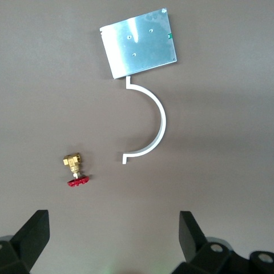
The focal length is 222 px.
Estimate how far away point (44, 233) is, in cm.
14.5
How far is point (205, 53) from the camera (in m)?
0.463
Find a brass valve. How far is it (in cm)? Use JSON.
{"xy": [75, 168], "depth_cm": 52.4}
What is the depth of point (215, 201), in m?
0.567
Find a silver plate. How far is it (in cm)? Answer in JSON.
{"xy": [138, 43], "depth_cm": 42.5}
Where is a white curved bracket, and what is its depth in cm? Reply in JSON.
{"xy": [163, 121], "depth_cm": 48.4}
